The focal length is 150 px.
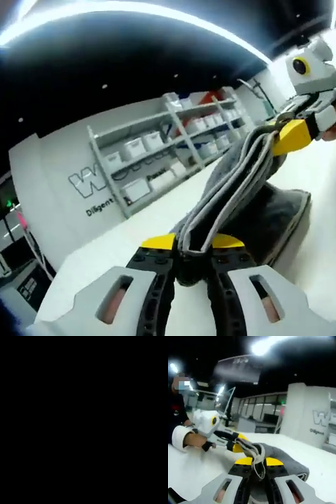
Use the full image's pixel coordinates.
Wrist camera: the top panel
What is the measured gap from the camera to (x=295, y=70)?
0.110m

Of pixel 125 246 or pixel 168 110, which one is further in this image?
pixel 168 110

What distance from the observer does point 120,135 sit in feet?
7.750

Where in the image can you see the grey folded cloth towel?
[242,185]

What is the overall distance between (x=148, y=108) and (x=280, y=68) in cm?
509.6

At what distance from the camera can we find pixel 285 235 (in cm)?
11.9

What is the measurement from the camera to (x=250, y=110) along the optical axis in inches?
189.24

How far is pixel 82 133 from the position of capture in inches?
95.51

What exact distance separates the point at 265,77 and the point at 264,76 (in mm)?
66

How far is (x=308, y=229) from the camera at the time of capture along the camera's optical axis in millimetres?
106

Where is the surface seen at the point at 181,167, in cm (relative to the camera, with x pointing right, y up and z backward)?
(24.9, 0.7, -271.7)

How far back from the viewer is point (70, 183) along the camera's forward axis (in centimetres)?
212.0

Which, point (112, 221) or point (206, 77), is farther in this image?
point (206, 77)

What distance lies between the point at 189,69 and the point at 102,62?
206.6cm

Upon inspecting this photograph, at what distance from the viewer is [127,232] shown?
57.1 cm

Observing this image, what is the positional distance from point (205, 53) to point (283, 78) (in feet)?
11.910

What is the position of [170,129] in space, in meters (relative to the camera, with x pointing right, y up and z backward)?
(0.043, 0.839, -3.213)

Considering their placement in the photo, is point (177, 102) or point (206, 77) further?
point (206, 77)
